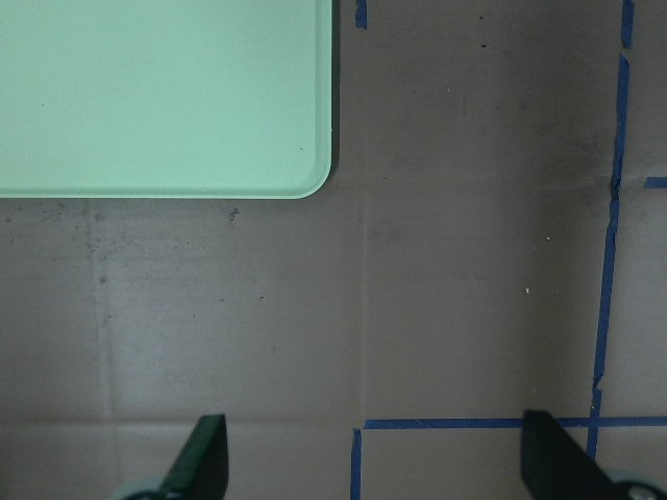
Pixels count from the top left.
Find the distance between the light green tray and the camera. Approximately 421 mm.
